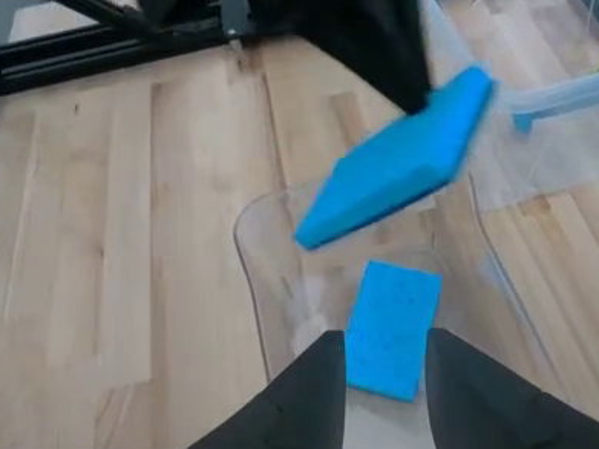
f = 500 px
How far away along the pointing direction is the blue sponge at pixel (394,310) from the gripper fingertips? 10.2 in
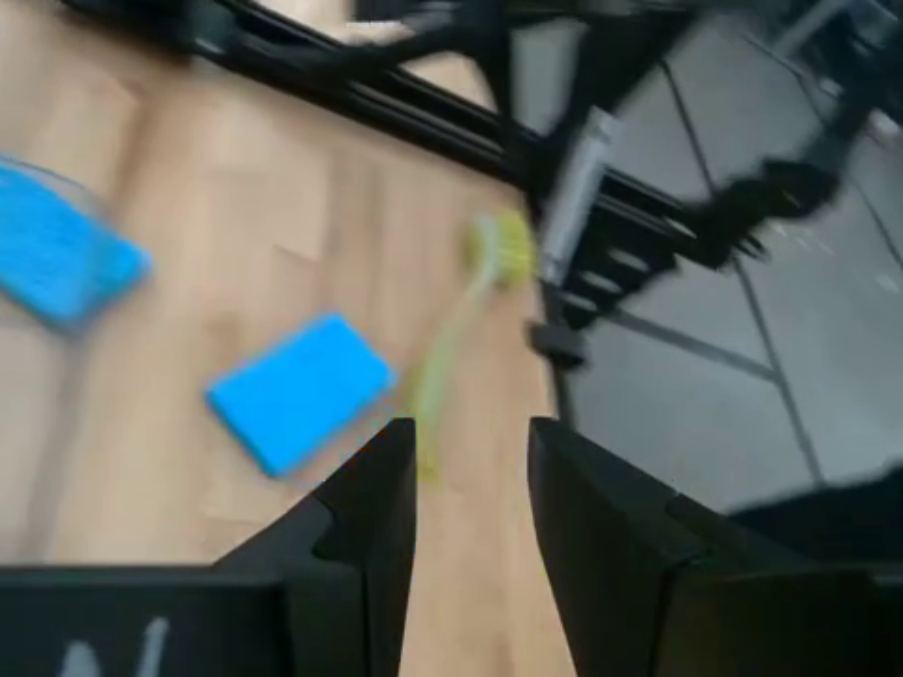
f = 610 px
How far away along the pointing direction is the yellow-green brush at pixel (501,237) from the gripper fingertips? 15.8 in
